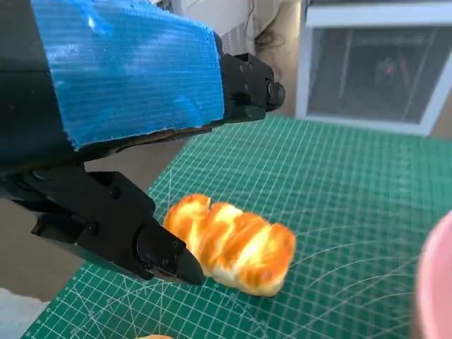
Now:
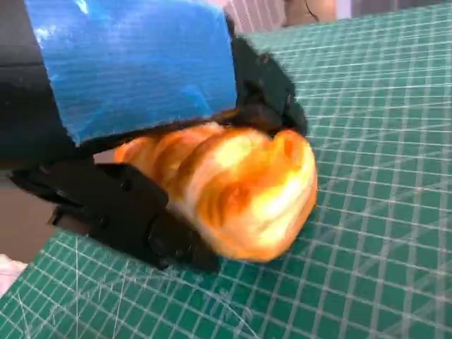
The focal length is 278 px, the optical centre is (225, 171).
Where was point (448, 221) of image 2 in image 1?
[350, 265]
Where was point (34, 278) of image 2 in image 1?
[86, 279]
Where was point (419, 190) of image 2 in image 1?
[339, 247]
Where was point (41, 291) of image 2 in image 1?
[95, 288]
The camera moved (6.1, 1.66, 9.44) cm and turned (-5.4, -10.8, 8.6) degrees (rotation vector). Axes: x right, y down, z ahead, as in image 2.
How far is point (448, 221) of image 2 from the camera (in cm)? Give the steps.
Match in image 1: (350, 265)
Lens distortion: small
With the camera's turn undone = (350, 265) rotated by (5.4, 10.8, -8.6) degrees = (428, 220)
Shift in x = 428 - 448 = -20 px
Pixels from centre = 428 - 225 = 203 px
Depth = (focal length * move right - pixels from centre * move ahead) / shift = (278 * 6.1 - 203 * 9.44) / (-20) = (1695.8 - 1916.32) / (-20) = -220.52 / (-20) = 11.0 cm
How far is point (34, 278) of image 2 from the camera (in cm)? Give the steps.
Match in image 1: (86, 279)
Lens distortion: small
With the camera's turn undone = (86, 279) rotated by (5.4, 10.8, -8.6) degrees = (163, 258)
Shift in x = 163 - 34 = 129 px
Pixels from centre = 163 - 225 = -62 px
Depth = (focal length * move right - pixels from centre * move ahead) / shift = (278 * 6.1 - (-62) * 9.44) / 129 = (1695.8 - (-585.28)) / 129 = 2281.08 / 129 = 17.7 cm
